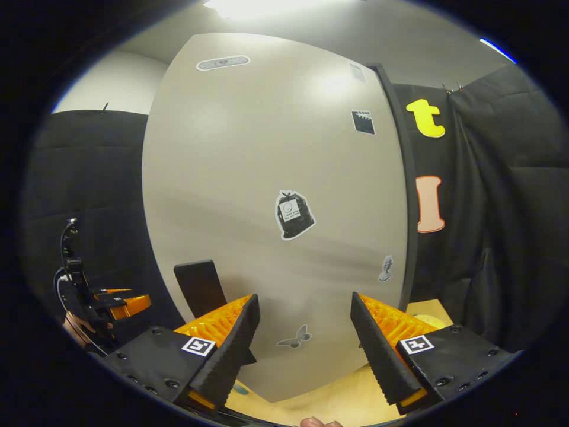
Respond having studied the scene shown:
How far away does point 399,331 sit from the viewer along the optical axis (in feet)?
0.23

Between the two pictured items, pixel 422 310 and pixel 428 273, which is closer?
pixel 422 310

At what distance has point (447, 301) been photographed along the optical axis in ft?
2.13

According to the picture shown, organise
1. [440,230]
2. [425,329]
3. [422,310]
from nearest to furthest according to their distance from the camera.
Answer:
1. [425,329]
2. [422,310]
3. [440,230]

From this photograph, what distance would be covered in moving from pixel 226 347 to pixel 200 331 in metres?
0.03

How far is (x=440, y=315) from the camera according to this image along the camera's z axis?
50.2cm

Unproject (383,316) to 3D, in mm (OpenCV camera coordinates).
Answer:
(61, 75, 92)

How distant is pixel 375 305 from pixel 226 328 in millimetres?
101

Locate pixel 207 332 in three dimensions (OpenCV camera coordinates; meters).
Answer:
(-0.047, 0.077, 0.083)

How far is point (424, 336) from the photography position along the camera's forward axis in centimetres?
5.4

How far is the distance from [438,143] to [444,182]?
0.24 metres

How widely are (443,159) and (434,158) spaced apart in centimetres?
5.3

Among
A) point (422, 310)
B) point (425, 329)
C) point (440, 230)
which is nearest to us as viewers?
point (425, 329)

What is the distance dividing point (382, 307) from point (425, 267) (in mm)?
956

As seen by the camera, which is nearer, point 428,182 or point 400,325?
point 400,325

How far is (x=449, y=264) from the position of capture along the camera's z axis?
0.69m

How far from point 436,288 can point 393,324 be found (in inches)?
42.69

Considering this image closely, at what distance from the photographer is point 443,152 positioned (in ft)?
2.19

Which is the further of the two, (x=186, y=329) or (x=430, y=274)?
(x=430, y=274)

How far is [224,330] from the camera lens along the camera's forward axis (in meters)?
0.09

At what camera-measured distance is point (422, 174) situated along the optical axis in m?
0.72

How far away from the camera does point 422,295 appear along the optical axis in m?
0.76

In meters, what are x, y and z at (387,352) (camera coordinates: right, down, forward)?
(0.045, 0.073, 0.055)
